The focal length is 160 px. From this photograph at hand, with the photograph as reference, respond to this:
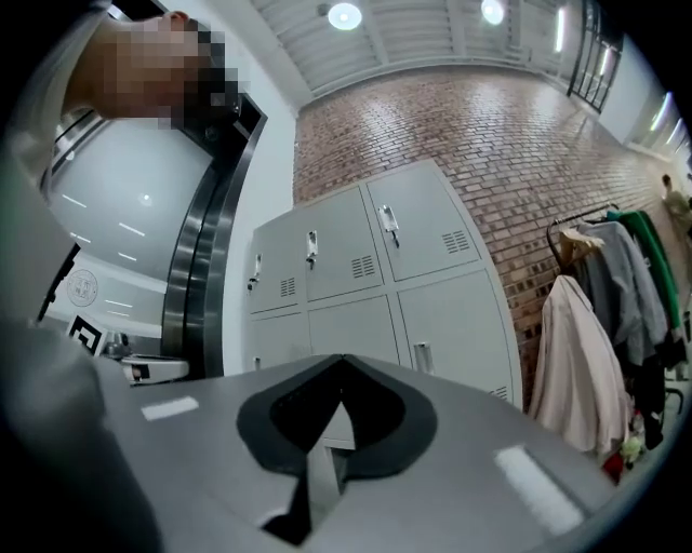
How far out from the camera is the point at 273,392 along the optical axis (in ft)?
0.182

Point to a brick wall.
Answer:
(519, 140)

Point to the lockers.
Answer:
(369, 292)
